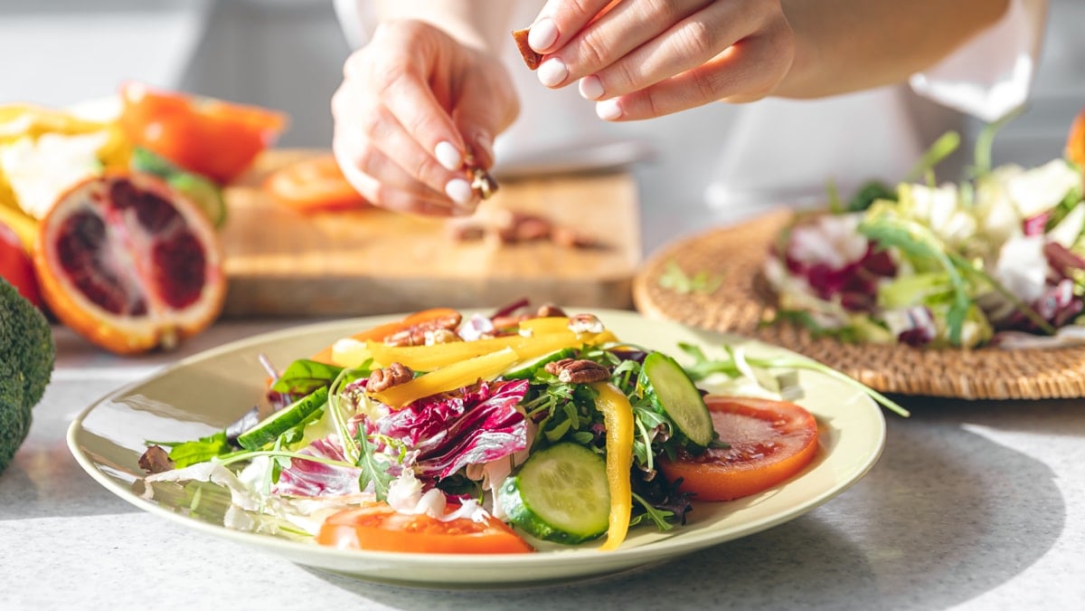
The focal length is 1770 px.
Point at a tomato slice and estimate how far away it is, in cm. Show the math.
Pixel: (417, 533)
Edges: (321, 526), (530, 546)
Apparent span = √((530 − 321)² + (546 − 526)²) = 210 px
Real span ≈ 5.9 cm
Depth = focal length × real span ÷ apparent span = 1770 × 5.9 ÷ 210 = 49.7 cm
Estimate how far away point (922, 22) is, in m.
0.715
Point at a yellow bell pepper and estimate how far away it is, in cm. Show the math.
Pixel: (476, 349)
Edges: (374, 358), (611, 336)
Apparent span = √((611 − 374)² + (358 − 336)²) = 238 px
Real span ≈ 7.6 cm
Depth = focal length × real span ÷ apparent span = 1770 × 7.6 ÷ 238 = 56.5 cm
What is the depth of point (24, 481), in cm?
62.2
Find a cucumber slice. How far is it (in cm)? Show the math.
Pixel: (559, 495)
Edges: (498, 501), (608, 490)
Apparent span = √((608 − 498)² + (501 − 490)²) = 111 px
Real span ≈ 3.3 cm
Depth = focal length × real span ÷ apparent span = 1770 × 3.3 ÷ 111 = 52.6 cm
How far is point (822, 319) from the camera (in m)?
0.722
